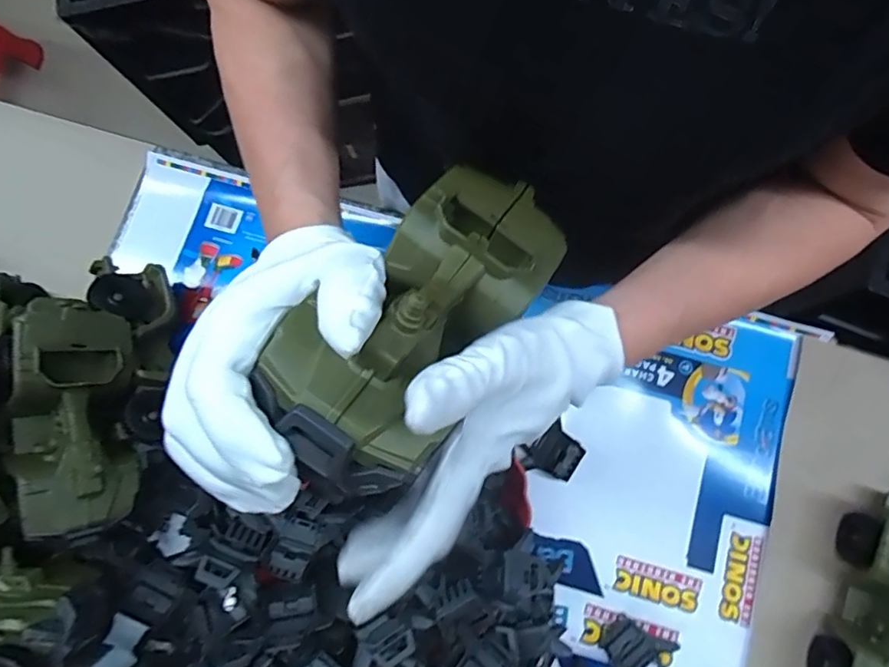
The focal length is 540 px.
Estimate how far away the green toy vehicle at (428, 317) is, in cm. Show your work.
Edge pixels: (296, 464), (559, 230)
Actual span ~ 16.3 cm
Span in the image = sqrt((559 - 296)**2 + (464 - 230)**2) = 352 px
Distance = focal length * actual span / span in the image = 540 * 16.3 / 352 = 25.0 cm
